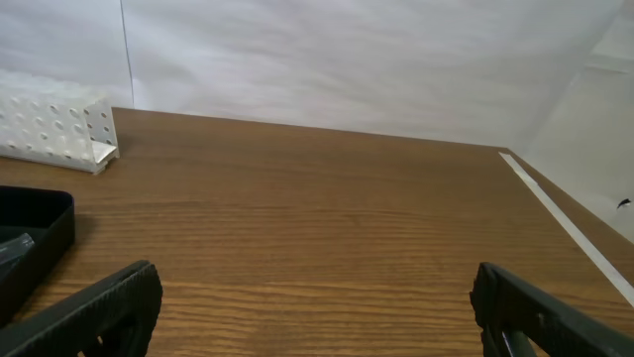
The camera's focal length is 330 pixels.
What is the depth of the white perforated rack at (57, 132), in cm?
41.9
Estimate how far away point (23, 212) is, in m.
0.304
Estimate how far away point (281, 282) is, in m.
0.317
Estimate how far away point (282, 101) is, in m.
0.613
